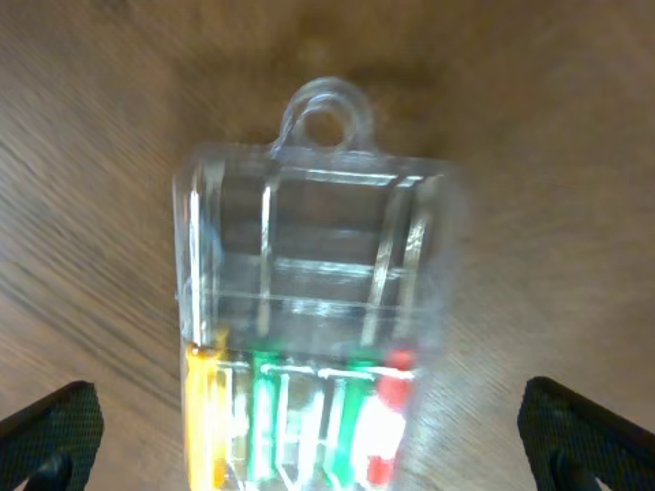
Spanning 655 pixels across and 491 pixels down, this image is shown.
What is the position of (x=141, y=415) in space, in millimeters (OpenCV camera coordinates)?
(-65, 59, 151)

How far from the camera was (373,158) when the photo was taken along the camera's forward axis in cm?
11.9

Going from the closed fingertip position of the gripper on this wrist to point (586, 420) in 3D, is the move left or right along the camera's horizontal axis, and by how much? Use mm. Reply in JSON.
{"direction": "right", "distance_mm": 47}

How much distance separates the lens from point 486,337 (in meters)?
0.141

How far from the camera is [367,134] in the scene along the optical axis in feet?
0.385

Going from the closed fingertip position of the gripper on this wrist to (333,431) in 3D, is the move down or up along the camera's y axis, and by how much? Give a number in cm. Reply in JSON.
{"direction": "down", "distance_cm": 2.7}

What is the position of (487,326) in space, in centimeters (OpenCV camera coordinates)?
(5.0, 2.5, 14.0)

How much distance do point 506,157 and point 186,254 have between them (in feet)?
0.308

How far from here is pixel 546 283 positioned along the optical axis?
5.29 inches

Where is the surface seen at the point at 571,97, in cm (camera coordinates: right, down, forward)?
(6.3, -3.8, 11.5)

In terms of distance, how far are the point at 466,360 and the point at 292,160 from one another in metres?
0.085

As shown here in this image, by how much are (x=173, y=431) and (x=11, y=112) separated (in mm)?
113

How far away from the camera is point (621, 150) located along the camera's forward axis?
0.395 feet

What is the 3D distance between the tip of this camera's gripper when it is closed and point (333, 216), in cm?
5.2

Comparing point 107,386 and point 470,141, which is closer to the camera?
point 470,141

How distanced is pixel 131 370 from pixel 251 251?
0.061 metres

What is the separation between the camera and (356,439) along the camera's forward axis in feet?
0.486

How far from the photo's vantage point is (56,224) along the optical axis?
125 mm

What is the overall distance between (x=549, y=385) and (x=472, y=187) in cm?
5.6

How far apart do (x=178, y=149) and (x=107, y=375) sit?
0.267 ft

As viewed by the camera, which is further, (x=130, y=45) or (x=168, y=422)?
(x=168, y=422)

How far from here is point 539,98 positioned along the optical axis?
0.378ft

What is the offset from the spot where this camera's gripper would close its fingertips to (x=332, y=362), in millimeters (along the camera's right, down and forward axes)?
(5, 2, 42)

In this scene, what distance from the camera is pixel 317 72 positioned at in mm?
112

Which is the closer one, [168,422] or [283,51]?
[283,51]
